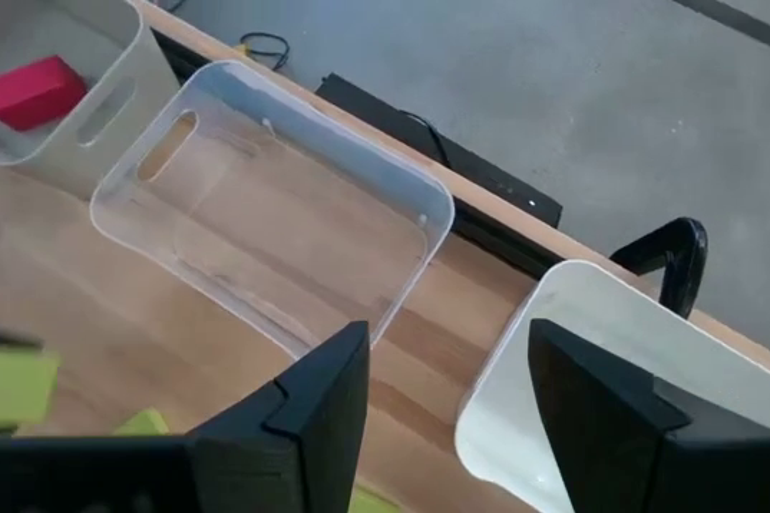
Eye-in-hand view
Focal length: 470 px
Should the gripper translate right or left in the image frame to increase separation from the red block at [30, 95]? Answer in JSON.
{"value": "right"}
Which vertical direction in the image should the gripper move in to line up with the red block at [30, 95]? Answer in JSON.
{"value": "up"}
